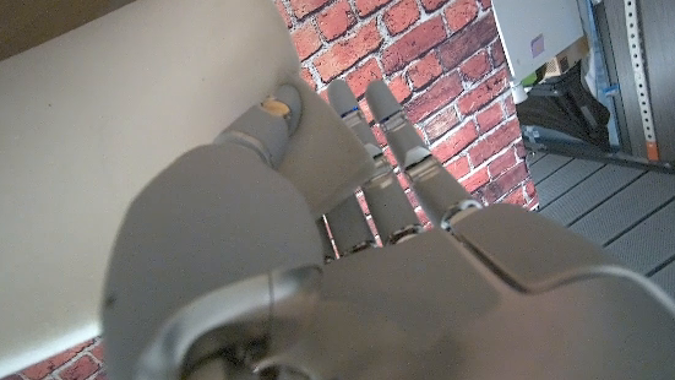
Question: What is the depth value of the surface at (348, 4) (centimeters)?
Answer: ~62.7 cm

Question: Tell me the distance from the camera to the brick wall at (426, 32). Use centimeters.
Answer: ~68.1 cm

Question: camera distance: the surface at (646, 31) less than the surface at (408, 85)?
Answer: No

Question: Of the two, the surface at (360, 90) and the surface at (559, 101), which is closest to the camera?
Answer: The surface at (360, 90)

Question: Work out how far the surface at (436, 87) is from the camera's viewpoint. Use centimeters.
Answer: ~72.6 cm

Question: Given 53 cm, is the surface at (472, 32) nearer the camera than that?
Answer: No

